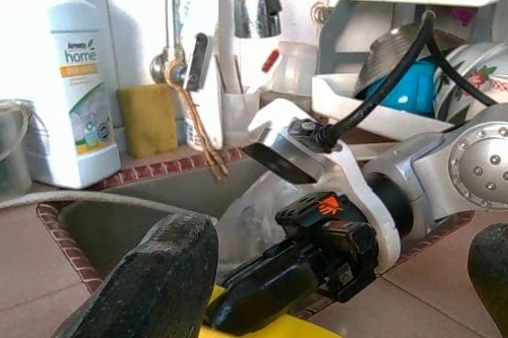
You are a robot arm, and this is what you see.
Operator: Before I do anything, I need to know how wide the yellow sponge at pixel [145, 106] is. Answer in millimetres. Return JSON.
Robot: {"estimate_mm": 66}
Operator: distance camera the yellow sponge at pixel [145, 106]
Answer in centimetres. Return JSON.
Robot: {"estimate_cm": 53.8}
